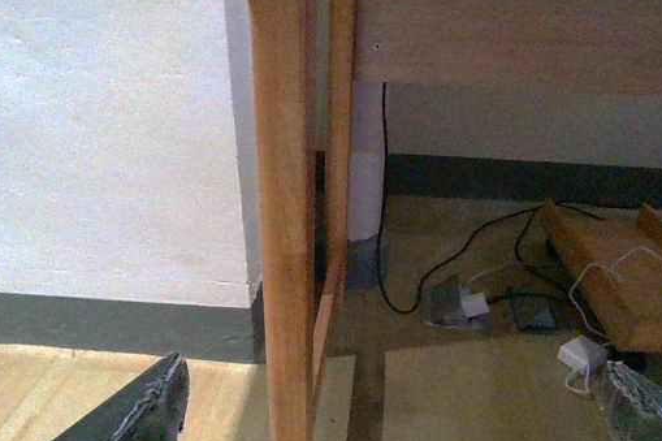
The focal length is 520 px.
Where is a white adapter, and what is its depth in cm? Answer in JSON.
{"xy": [579, 354], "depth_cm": 82.3}
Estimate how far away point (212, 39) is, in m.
0.57
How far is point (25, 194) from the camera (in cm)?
69.6
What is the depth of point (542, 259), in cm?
108.1
